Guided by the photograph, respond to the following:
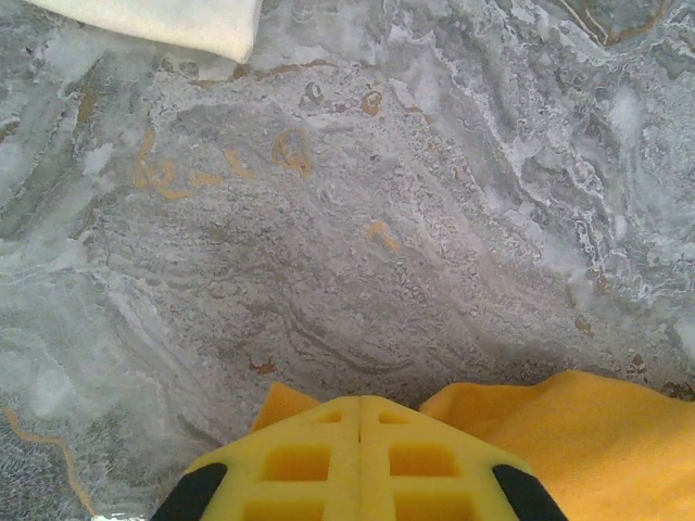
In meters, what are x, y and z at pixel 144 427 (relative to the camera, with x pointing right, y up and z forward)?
(-0.069, -0.055, 0.140)

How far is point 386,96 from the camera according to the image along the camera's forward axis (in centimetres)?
15.3

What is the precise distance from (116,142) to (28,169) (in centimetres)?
2.7

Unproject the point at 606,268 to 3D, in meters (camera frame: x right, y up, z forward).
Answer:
(0.107, -0.003, 0.179)

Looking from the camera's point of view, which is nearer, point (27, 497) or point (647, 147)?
point (27, 497)

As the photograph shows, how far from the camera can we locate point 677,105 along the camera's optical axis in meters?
0.183

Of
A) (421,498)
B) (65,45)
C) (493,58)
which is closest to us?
(421,498)

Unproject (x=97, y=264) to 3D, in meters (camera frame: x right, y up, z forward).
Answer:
(-0.081, -0.001, 0.134)

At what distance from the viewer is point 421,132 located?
15.7 cm

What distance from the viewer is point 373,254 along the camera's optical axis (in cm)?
15.5

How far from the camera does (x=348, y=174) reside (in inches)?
5.96

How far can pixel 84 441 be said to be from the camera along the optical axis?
0.446ft

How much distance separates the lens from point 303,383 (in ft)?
0.497

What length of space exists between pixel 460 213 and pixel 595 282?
69mm

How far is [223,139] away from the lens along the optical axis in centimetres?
14.1

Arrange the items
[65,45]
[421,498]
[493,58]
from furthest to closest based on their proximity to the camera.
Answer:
1. [493,58]
2. [65,45]
3. [421,498]

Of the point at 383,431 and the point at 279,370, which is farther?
the point at 279,370

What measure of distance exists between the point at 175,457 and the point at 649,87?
0.776ft

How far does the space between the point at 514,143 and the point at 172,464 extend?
0.170 meters

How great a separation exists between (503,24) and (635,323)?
0.450 feet

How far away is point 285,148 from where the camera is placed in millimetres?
146

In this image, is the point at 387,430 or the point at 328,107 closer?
the point at 387,430

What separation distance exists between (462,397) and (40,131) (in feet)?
0.534
